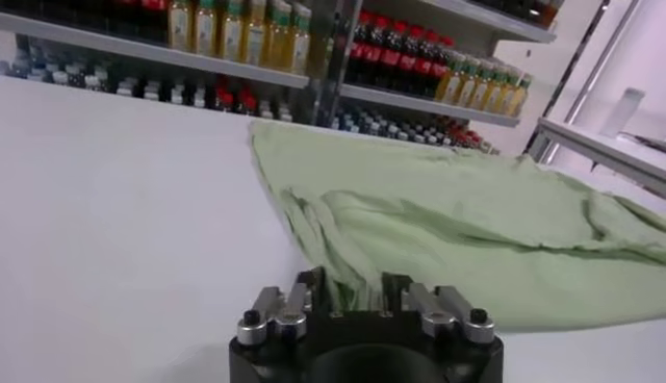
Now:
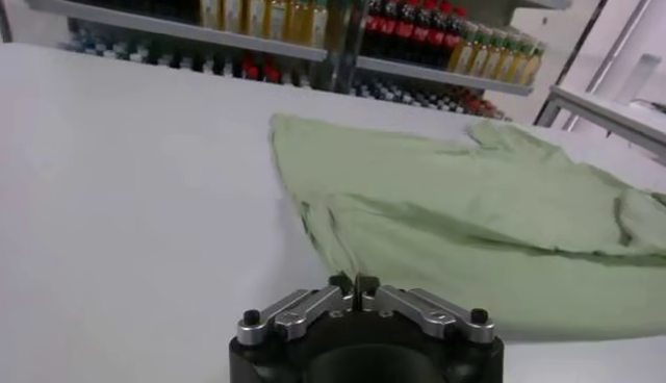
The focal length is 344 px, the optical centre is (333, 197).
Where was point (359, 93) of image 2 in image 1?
[343, 122]
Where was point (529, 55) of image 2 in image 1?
[515, 87]
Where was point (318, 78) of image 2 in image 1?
[299, 107]
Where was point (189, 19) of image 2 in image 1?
[156, 40]
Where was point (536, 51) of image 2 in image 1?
[522, 83]
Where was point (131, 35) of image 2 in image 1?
[89, 56]
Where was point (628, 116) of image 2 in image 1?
[621, 150]
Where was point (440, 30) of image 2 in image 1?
[427, 59]
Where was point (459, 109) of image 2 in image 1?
[446, 140]
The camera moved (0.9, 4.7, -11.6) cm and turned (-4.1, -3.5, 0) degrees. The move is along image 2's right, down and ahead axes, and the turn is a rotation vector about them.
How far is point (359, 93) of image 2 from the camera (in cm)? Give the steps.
Same point in image 1: (343, 122)
Lens distortion: small
Without the rotation = (343, 122) rotated by (4.1, 3.5, 0) degrees = (364, 95)
Parallax in x = 364 − 359 = 5 px, too small to triangulate
Depth ≈ 145.5 cm
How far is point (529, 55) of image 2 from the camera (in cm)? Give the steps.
Same point in image 1: (515, 87)
Lens distortion: small
Without the rotation = (515, 87) rotated by (4.1, 3.5, 0) degrees = (548, 55)
Parallax in x = 548 − 529 = 19 px
Pixels from centre = 548 − 333 = 215 px
Depth = (focal length × move right − pixels from centre × move ahead) ÷ parallax = (344 × 0.9 − 215 × (-11.6)) ÷ 19 = (309.6 − (-2494)) ÷ 19 = 2803.6 ÷ 19 = 147.6 cm
